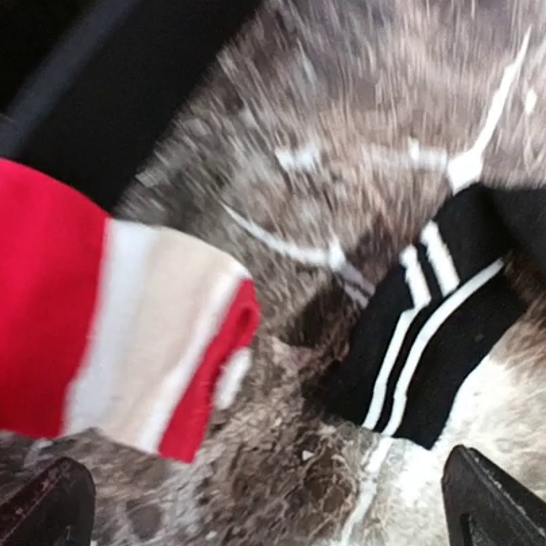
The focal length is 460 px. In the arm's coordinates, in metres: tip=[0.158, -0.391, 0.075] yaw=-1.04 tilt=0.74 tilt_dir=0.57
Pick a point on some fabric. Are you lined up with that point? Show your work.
Fabric: at (4, 308)
Going straight down, the gripper lands at: (275, 447)
Offset right in the picture ≈ -0.071 m
Offset up in the picture ≈ 0.041 m
Picture right, in the arm's axes = (cos(yaw), sin(yaw)) = (cos(-1.04), sin(-1.04)) = (0.506, -0.862)
Picture up, in the arm's axes = (-sin(yaw), cos(yaw)) = (0.862, 0.506)
Move = offset right * picture right + offset up * picture up = -0.071 * (0.506, -0.862) + 0.041 * (0.862, 0.506) = (-0.001, 0.082) m
New position = tip + move = (0.158, -0.391) + (-0.001, 0.082) = (0.157, -0.309) m
Length of the move = sqrt((-0.001)^2 + 0.082^2) = 0.082 m
Lined up (within 0.02 m)? 0.082 >= 0.02, so no
